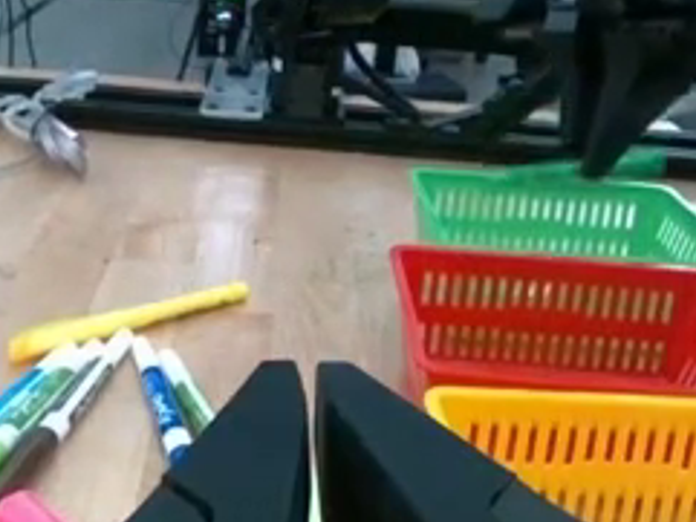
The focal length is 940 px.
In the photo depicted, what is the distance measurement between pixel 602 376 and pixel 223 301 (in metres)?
0.189

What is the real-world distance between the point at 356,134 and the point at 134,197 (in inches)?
8.16

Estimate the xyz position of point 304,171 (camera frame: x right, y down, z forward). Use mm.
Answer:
(-34, -67, 696)

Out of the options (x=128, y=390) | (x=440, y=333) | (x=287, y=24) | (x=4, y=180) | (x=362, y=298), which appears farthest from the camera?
(x=287, y=24)

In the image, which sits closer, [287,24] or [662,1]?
[662,1]

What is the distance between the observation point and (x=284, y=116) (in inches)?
29.87

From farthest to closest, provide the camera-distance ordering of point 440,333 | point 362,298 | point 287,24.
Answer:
1. point 287,24
2. point 362,298
3. point 440,333

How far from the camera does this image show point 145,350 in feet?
1.421

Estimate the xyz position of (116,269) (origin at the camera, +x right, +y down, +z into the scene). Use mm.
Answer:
(-131, 5, 516)

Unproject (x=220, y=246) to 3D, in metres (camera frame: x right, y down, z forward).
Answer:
(-0.078, -0.009, 0.561)

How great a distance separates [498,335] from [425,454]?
38.6 cm

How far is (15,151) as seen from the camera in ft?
2.179

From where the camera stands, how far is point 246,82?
2.695 feet

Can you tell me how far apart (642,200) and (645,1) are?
13.2 cm

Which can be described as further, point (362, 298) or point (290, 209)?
point (290, 209)

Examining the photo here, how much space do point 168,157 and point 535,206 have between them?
0.281 meters

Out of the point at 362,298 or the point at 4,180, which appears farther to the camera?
the point at 4,180

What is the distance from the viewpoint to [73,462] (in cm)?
36.1

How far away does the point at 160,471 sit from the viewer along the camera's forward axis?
0.365m

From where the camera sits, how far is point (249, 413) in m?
0.089

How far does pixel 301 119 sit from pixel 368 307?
285 mm

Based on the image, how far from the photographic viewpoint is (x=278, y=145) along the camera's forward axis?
746 mm

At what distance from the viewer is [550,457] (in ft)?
1.133
